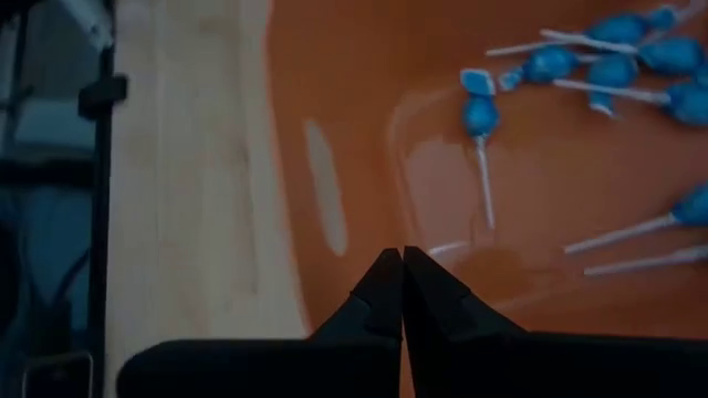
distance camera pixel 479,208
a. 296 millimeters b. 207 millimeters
b.
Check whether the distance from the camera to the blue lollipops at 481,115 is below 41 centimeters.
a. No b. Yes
b.
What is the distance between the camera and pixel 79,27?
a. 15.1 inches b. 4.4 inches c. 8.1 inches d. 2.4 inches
a.
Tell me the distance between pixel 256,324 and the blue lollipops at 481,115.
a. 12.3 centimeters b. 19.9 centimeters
b.
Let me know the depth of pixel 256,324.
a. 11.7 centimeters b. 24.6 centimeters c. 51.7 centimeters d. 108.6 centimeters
b.
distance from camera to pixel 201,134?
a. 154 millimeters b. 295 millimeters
b.
